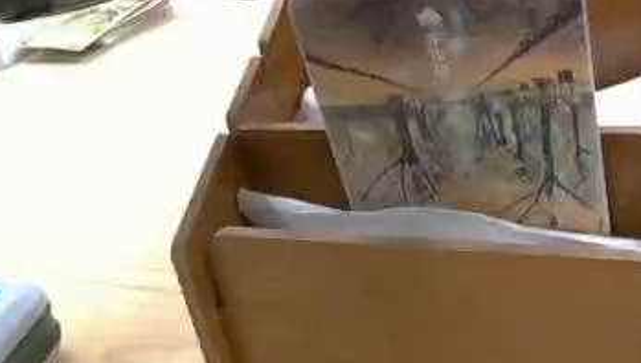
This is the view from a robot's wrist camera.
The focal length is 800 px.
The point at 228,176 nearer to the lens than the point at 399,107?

no

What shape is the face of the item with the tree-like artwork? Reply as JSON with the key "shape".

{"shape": "rectangular"}

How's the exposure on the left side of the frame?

It's overexposed, with the table surface mostly washed out to white.

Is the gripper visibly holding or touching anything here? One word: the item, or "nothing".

nothing

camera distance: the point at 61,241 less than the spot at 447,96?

no

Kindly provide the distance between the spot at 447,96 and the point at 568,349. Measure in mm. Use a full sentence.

The segment joining the spot at 447,96 and the point at 568,349 has a length of 52 millimeters.

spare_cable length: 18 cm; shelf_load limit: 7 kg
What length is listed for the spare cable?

The spare cable is listed as 18 cm long.

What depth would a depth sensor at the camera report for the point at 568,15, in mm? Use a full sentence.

The picture puts the point at 568,15 at a depth of 130 millimeters.

